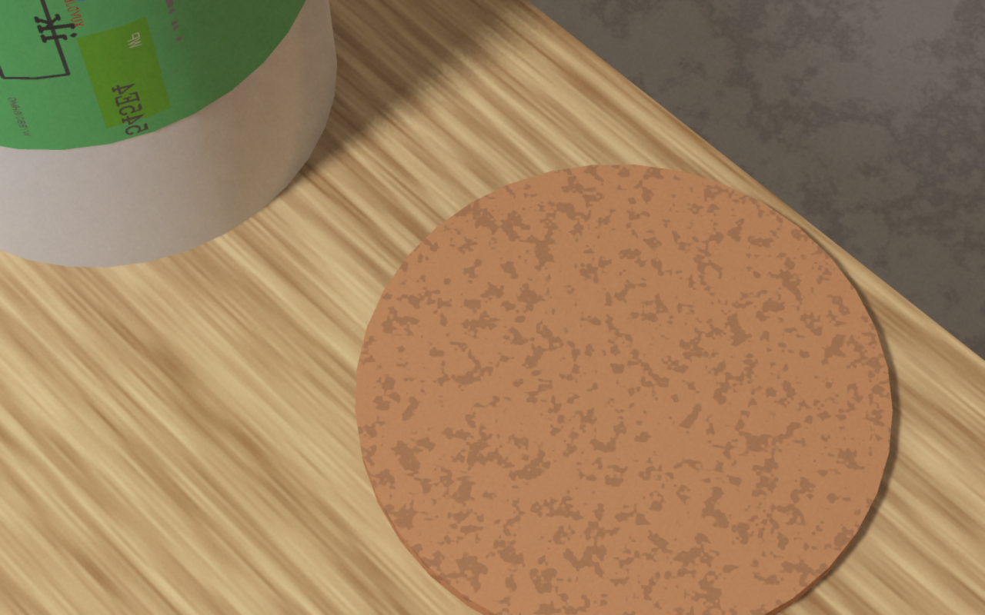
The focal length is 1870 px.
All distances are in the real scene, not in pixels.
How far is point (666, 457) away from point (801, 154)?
1176 mm

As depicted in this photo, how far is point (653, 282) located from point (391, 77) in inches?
2.76

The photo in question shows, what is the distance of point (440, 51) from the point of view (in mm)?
373

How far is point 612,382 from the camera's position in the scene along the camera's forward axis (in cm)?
33.3

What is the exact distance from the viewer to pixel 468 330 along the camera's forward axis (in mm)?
338

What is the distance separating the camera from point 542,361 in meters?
0.335

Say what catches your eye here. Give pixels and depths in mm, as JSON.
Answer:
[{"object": "coaster", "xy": [622, 400], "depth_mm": 332}]

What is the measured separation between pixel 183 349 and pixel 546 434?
69 millimetres

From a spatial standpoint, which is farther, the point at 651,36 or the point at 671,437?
the point at 651,36

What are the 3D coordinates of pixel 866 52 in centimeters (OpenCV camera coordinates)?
(30.5, -20.8, 152.0)

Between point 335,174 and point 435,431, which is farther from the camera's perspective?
point 335,174

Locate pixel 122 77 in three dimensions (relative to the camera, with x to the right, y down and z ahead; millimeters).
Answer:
(-60, -37, 301)

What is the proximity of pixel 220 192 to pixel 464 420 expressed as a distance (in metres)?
0.062

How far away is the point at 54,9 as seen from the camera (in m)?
0.283

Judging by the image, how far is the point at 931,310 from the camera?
140.6cm

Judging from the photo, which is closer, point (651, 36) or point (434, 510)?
point (434, 510)

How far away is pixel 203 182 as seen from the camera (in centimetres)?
33.6

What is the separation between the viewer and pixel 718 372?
13.15 inches
